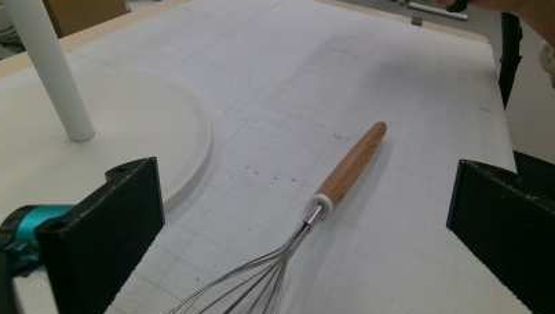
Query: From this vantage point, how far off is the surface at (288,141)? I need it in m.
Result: 0.278 m
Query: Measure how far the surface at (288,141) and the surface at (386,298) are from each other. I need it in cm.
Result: 15.0 cm
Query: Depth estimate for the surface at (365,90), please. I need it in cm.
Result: 36.2 cm
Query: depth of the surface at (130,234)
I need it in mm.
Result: 75 mm
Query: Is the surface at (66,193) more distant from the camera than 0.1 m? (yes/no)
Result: Yes
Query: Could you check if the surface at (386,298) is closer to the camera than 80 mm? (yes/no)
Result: No
